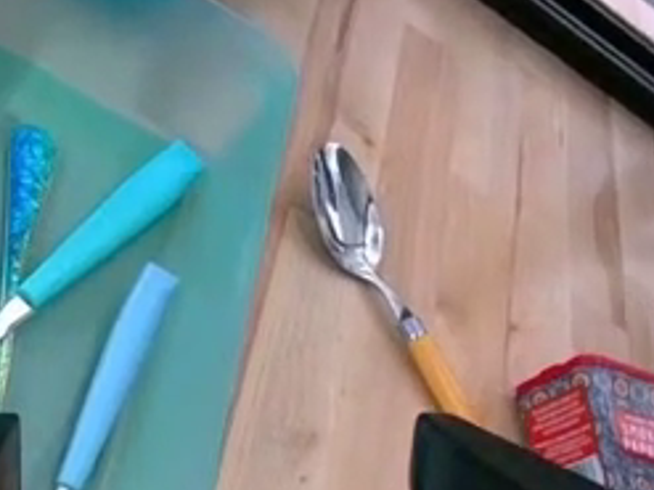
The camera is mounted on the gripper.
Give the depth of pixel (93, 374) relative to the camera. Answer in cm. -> about 28.6 cm
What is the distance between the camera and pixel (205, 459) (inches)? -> about 9.2 in
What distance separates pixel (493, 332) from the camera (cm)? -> about 44.8 cm
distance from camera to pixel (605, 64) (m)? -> about 0.664 m
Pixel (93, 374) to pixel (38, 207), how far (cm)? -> about 7.0 cm
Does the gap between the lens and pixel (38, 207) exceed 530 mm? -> no
